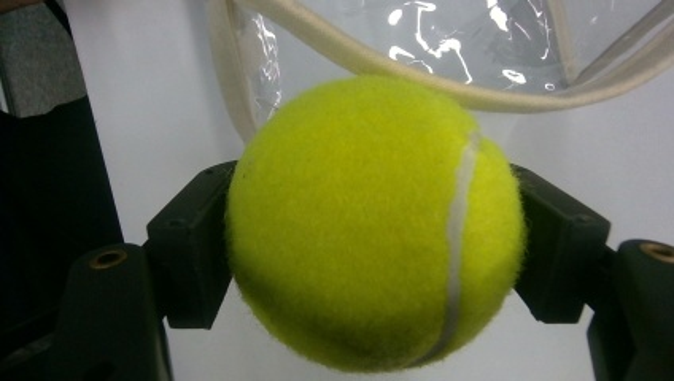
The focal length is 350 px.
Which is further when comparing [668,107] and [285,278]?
[668,107]

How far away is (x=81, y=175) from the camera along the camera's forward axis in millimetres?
417

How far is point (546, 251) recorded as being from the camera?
0.08 metres

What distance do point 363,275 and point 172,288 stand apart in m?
0.04

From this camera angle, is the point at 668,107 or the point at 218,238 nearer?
the point at 218,238

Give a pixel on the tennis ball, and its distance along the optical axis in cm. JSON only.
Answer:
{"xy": [374, 221], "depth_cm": 6.5}

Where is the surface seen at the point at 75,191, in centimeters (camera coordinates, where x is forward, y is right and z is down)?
(41.3, -31.4, 0.0)

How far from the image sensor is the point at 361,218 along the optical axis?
65 millimetres

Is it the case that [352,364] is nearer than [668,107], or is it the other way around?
[352,364]

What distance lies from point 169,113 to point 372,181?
282 mm

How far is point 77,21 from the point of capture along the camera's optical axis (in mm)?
312

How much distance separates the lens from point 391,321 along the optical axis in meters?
0.07

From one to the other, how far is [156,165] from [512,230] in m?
0.30

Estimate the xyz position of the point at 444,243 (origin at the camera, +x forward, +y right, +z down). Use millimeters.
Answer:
(65, 20, 10)

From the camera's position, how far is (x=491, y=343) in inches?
10.49

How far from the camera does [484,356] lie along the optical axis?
0.27 metres

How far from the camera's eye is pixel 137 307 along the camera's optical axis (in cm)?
5.9

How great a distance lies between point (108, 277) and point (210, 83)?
258 millimetres
